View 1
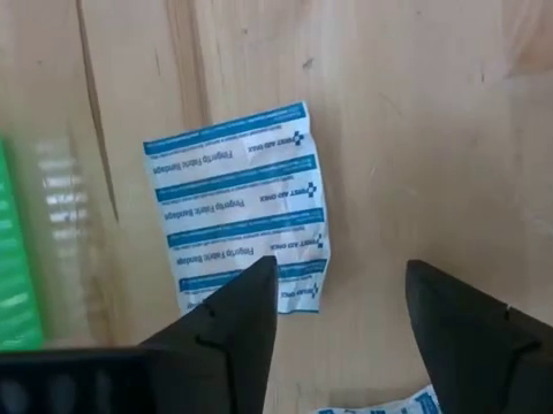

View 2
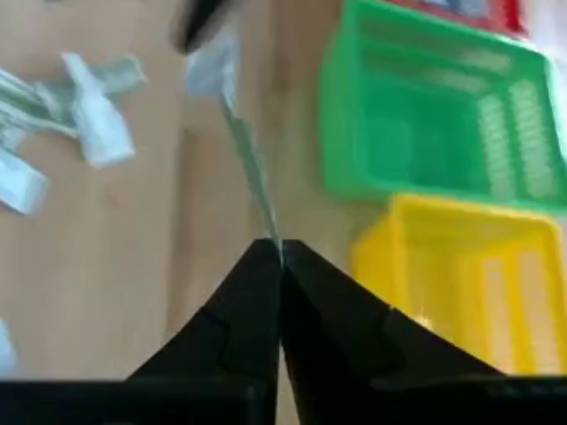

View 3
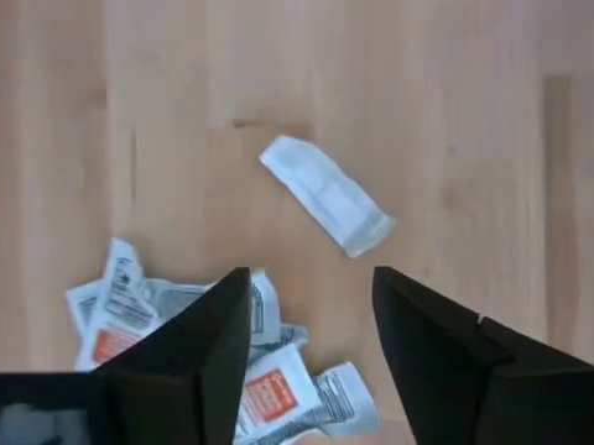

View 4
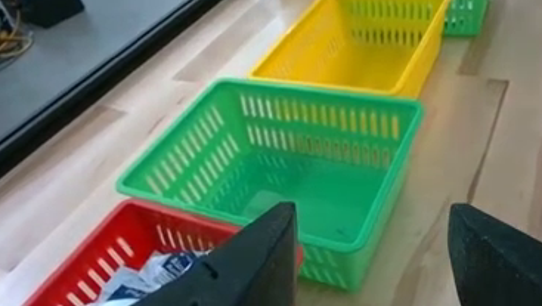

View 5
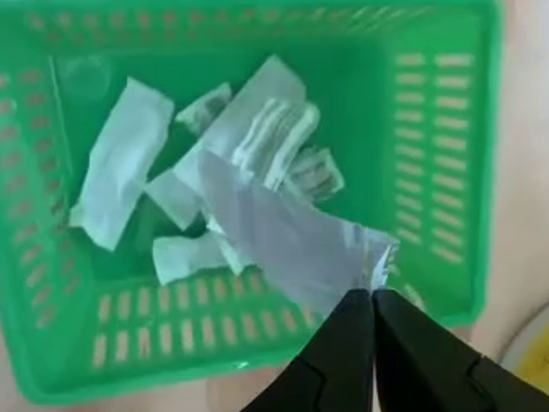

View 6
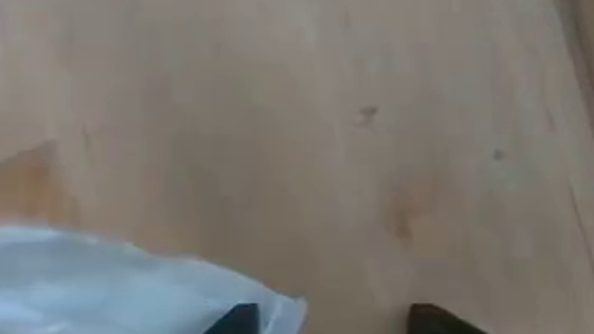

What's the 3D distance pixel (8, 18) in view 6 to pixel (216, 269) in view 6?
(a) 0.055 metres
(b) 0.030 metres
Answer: a
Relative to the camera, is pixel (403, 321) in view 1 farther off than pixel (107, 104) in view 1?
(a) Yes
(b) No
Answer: b
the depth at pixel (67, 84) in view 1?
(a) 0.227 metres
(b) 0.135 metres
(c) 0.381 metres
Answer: b
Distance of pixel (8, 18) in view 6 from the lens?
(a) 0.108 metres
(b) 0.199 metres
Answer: a
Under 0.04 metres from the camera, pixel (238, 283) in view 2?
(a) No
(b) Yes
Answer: a
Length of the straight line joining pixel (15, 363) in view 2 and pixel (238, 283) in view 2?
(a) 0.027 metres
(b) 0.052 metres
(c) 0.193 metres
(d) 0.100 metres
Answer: c
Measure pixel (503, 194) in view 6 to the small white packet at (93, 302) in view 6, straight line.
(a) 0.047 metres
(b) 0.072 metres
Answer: b
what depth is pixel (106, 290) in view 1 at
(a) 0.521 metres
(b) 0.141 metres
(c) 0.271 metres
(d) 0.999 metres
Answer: b
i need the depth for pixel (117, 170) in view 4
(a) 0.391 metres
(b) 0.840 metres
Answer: a
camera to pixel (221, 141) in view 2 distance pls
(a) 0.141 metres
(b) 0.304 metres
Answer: b
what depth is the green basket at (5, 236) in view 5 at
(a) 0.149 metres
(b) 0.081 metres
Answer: a
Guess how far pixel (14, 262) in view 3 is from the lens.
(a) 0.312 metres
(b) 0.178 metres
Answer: b
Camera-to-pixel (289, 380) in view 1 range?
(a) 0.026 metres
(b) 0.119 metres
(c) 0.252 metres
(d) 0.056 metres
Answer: b
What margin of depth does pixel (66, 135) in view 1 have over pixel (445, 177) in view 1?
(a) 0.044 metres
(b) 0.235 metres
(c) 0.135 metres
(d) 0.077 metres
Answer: a
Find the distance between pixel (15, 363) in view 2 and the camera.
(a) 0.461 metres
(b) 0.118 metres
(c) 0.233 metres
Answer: c
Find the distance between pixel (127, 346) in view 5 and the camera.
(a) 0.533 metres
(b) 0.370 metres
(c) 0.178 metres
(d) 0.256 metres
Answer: c
